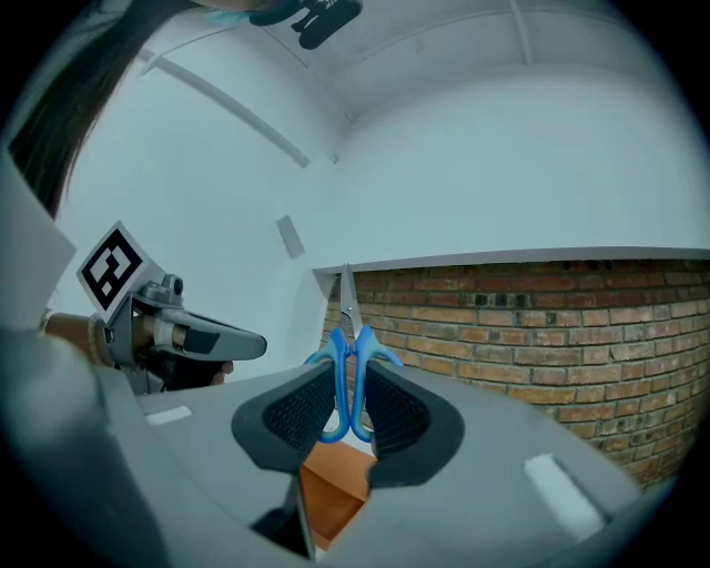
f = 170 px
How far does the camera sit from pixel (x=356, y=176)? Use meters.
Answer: About 0.921 meters
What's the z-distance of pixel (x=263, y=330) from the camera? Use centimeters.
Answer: About 76.6 centimeters
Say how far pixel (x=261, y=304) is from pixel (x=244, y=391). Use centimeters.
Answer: About 83.3 centimeters
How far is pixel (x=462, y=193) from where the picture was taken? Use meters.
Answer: About 0.497 meters
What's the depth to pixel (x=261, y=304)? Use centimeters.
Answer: About 77.2 centimeters
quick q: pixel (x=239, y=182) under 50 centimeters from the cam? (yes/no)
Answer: No
